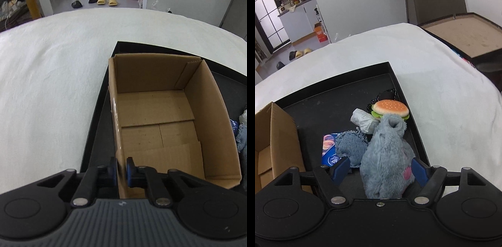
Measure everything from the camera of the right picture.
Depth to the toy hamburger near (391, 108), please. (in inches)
7.2 in
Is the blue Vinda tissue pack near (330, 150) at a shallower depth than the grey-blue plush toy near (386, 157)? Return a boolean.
False
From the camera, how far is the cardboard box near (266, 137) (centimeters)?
22.3 cm
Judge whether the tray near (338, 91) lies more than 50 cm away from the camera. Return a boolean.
False
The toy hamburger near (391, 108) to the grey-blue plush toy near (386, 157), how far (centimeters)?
7.7 cm
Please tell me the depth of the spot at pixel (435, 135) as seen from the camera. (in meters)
0.196 m
